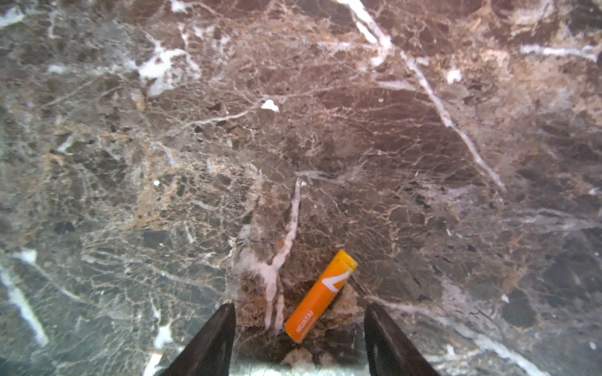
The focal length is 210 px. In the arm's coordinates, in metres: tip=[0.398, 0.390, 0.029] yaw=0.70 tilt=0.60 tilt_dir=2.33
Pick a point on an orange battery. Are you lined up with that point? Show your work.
Orange battery: pixel (333, 278)
Spot straight below the gripper: (296, 312)
Offset right in the picture ≈ 0.017 m
Offset up in the picture ≈ 0.014 m
Picture right, in the arm's axes = (cos(yaw), sin(yaw)) = (cos(0.70), sin(0.70)) = (0.765, 0.644)
Picture up, in the arm's axes = (-sin(yaw), cos(yaw)) = (-0.644, 0.765)
Move = offset right · picture right + offset up · picture up = 0.017 · (0.765, 0.644) + 0.014 · (-0.644, 0.765) = (0.004, 0.022) m
Target = tip + move = (0.398, 0.390) + (0.004, 0.022) = (0.402, 0.412) m
Length of the move = √(0.004² + 0.022²) = 0.022 m
Lined up (within 0.02 m)? 0.022 ≥ 0.02, so no
